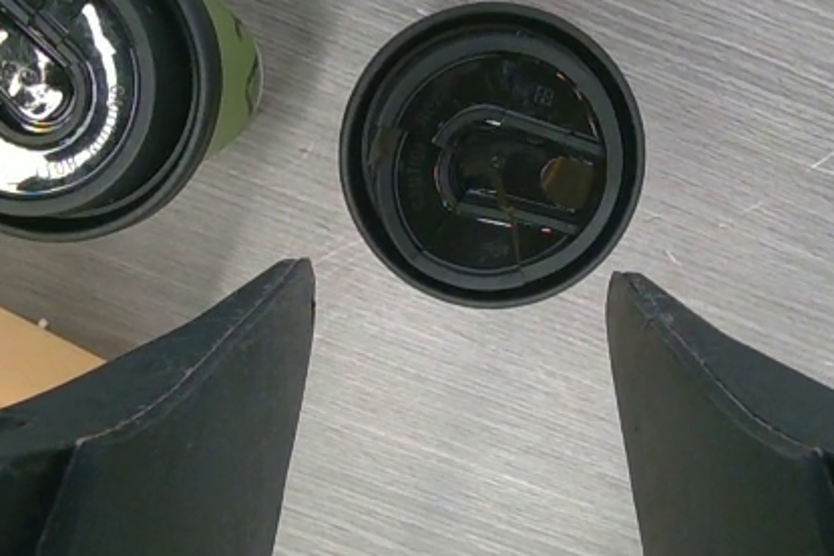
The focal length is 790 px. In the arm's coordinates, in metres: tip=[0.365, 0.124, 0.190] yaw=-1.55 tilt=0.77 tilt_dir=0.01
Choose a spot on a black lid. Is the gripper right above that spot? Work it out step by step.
Black lid: pixel (493, 151)
Where the gripper would land: (459, 226)
Gap right in the image ≈ 0.010 m
Gap up in the image ≈ 0.022 m
Image right, in the arm's axes = (cos(yaw), sin(yaw)) = (cos(-1.55), sin(-1.55)) = (0.021, -1.000)
Image up, in the arm's axes = (-sin(yaw), cos(yaw)) = (1.000, 0.021)
Move = gap right × image right + gap up × image up = 0.010 × (0.021, -1.000) + 0.022 × (1.000, 0.021) = (0.022, -0.010) m
New position = tip + move = (0.365, 0.124) + (0.022, -0.010) = (0.387, 0.114) m
Length of the move = √(0.022² + (-0.010)²) = 0.024 m
Lined up (within 0.02 m)? 0.024 ≥ 0.02, so no
